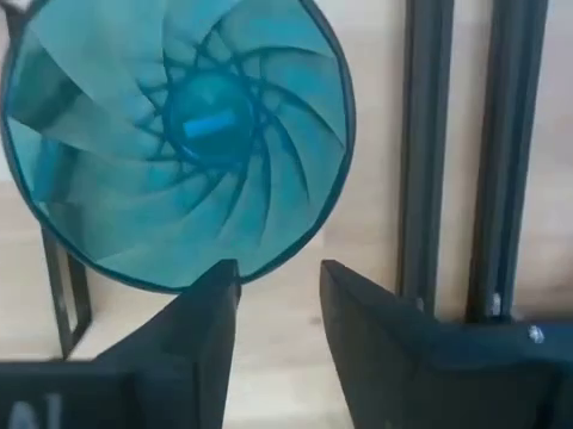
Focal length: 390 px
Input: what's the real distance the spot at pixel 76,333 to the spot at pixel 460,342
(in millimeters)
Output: Roughly 258 millimetres.
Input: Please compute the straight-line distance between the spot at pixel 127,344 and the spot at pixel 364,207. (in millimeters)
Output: Roughly 235 millimetres.
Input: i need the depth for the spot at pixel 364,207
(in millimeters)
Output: Roughly 278 millimetres.
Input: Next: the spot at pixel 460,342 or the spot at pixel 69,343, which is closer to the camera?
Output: The spot at pixel 460,342.
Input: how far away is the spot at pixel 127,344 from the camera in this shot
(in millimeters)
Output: Roughly 59 millimetres.
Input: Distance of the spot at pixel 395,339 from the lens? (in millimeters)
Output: Roughly 67 millimetres.
